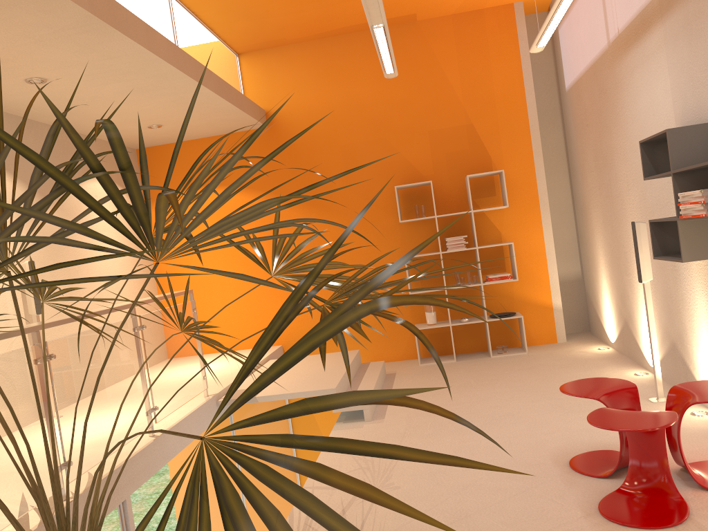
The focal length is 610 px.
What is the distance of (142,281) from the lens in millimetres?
7186

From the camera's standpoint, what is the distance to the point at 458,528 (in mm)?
2969

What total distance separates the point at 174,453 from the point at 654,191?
3973mm

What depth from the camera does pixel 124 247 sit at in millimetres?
1445

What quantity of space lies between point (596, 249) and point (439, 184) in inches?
72.5

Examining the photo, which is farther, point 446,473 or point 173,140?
point 173,140

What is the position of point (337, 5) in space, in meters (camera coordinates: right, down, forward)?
(-0.16, -2.63, 6.20)

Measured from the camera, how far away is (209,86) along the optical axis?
5386mm

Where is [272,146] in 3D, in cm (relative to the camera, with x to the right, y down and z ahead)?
(-96, -141, 727)

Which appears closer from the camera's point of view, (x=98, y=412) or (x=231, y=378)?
(x=98, y=412)

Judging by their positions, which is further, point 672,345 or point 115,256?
point 672,345

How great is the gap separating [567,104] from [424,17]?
188 centimetres

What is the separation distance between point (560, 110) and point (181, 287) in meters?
5.05

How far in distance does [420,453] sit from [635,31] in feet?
15.1

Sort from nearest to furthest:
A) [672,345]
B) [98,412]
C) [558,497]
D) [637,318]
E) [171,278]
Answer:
[558,497], [98,412], [672,345], [637,318], [171,278]

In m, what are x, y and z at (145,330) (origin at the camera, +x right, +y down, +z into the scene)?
(-1.41, 0.44, 4.14)

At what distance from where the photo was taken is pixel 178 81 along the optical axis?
5.01 metres

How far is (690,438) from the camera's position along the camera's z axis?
3.68m

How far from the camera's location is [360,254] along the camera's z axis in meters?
7.20

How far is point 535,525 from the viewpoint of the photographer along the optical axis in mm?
2896

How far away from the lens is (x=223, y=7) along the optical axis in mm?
5868

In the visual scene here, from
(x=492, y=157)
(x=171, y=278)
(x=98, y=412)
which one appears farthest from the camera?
(x=171, y=278)

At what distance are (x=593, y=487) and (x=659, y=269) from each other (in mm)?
2163
